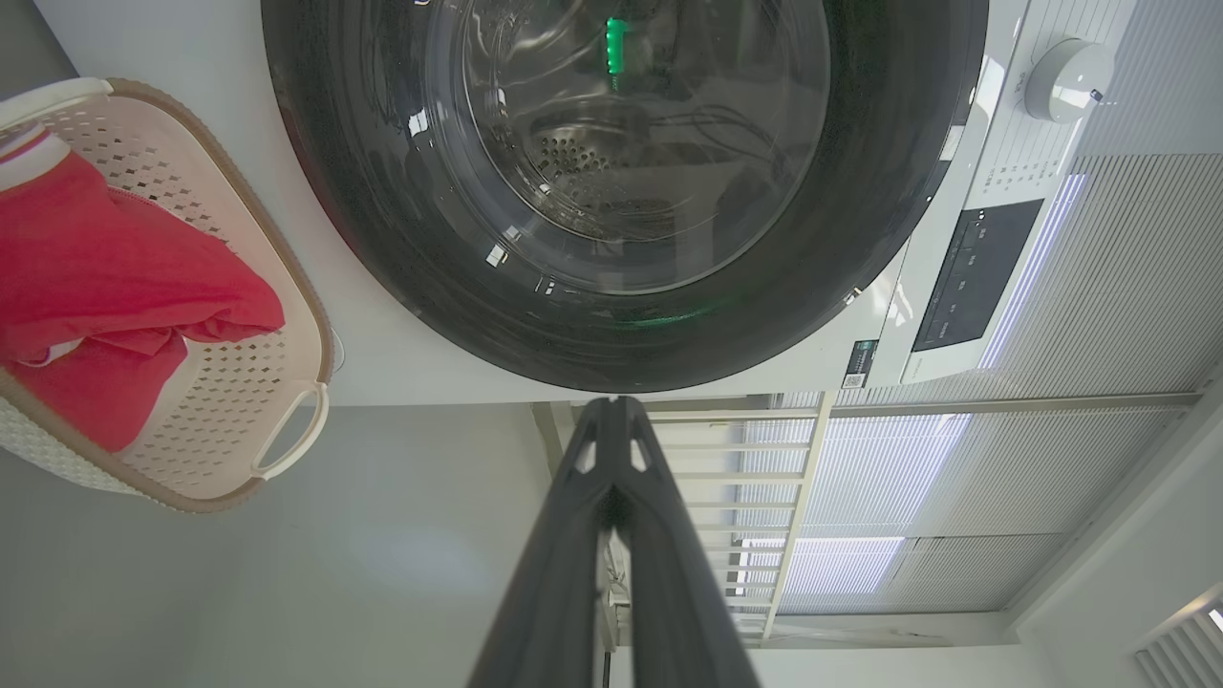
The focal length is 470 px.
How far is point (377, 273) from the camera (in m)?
0.412
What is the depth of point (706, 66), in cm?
36.4
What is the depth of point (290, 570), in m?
0.606
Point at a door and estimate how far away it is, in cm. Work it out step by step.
Location: (859, 240)
Opposite edges: (316, 196), (929, 196)
Apparent size = 929 - 316 = 613 px
Physical size ≈ 47.9 cm
Distance from the camera = focal length * physical size / apparent size = 470 * 47.9 / 613 = 36.7 cm
